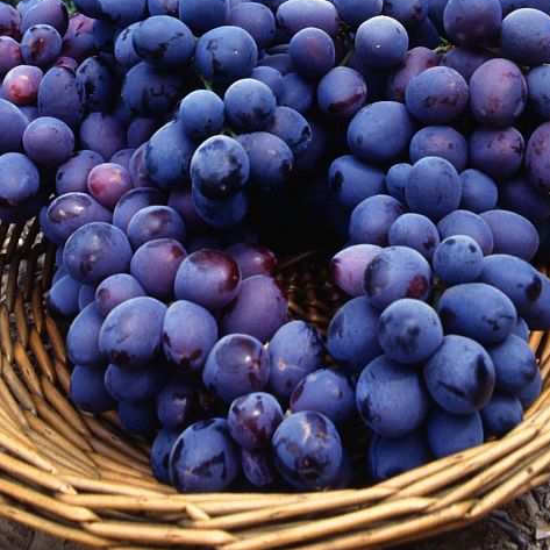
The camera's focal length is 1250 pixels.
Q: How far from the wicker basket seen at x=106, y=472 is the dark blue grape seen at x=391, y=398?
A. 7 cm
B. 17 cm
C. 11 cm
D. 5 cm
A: C. 11 cm
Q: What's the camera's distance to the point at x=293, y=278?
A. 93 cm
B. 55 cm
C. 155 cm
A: B. 55 cm
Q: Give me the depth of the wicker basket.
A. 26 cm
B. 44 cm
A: B. 44 cm
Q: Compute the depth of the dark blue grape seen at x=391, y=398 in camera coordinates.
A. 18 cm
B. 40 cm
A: B. 40 cm
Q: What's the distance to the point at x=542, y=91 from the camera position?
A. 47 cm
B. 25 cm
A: A. 47 cm
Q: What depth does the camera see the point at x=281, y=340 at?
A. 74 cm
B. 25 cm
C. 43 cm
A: C. 43 cm
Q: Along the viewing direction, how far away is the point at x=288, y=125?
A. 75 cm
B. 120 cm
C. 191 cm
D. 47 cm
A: D. 47 cm
